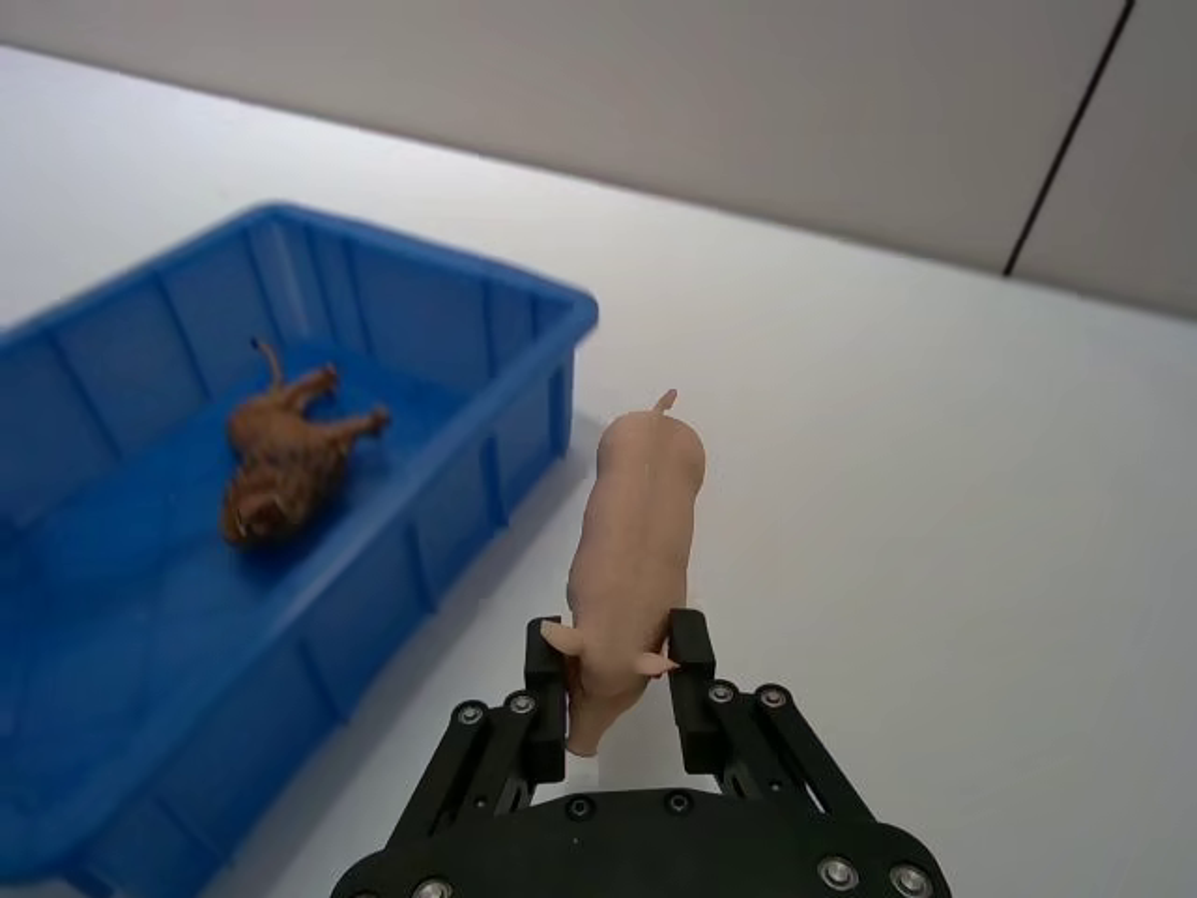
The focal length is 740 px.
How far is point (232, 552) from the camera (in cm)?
28.2
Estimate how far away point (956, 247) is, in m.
0.463
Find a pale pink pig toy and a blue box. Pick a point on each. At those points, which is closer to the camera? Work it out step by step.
Pale pink pig toy: pixel (625, 588), depth: about 16.5 cm
Blue box: pixel (143, 607), depth: about 26.2 cm
Compare the depths: 16.5 < 26.2
Closer to the camera: pale pink pig toy
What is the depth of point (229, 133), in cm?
58.1
